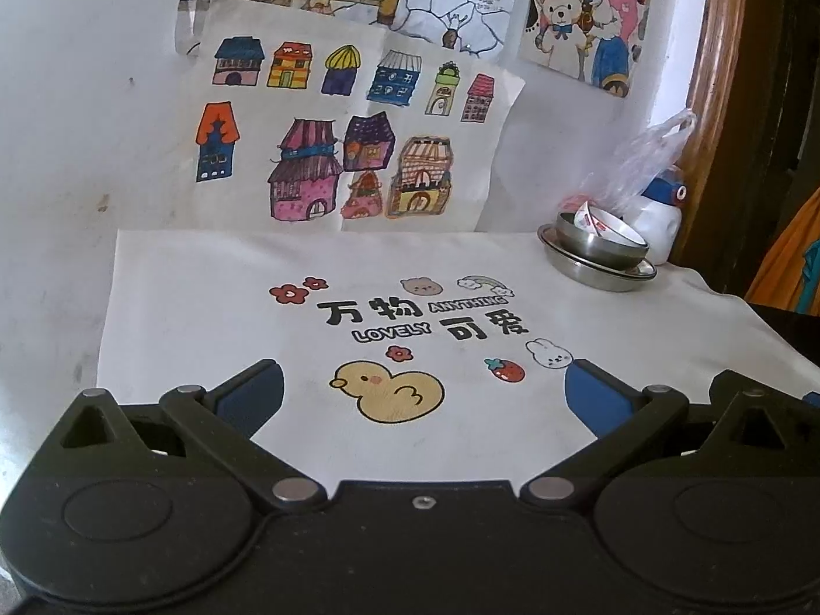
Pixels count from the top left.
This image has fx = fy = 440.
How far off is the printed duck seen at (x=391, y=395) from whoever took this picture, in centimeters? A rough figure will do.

Roughly 27cm.

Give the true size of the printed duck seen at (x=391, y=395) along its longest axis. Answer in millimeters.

Approximately 73mm.

